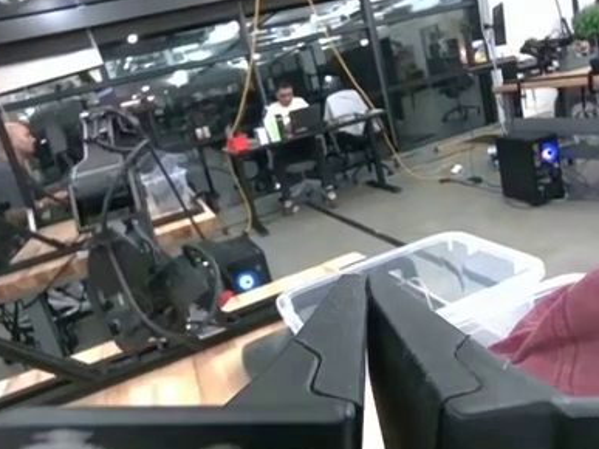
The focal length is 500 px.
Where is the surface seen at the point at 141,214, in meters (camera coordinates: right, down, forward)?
(-0.187, -0.012, 0.611)

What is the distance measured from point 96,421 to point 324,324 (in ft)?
0.158

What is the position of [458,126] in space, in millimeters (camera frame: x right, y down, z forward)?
(1649, -1018, 5129)

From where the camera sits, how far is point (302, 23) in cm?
466.9

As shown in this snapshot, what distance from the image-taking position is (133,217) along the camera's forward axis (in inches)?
24.02

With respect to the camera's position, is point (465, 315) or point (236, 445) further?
point (465, 315)

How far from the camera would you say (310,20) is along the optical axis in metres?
4.682

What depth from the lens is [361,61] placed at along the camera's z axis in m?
4.845

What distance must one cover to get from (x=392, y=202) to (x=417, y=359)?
160.26 inches

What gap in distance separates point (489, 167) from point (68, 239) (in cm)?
348.7

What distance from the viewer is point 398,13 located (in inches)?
189.48

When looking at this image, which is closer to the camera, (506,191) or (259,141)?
(506,191)

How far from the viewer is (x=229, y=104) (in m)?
4.657

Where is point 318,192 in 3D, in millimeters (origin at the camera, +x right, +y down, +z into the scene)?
(168, -281, 4442)

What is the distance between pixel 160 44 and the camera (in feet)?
14.739

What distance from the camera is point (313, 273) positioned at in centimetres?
102.5

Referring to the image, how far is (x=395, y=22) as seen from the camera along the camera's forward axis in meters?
4.825

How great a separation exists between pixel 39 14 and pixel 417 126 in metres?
3.527

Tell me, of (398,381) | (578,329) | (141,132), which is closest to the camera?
(398,381)

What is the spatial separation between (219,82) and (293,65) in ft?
2.341

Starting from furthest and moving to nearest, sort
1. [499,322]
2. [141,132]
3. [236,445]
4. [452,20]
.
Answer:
1. [452,20]
2. [141,132]
3. [499,322]
4. [236,445]

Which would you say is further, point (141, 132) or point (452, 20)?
point (452, 20)

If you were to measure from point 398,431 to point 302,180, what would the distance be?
4392mm
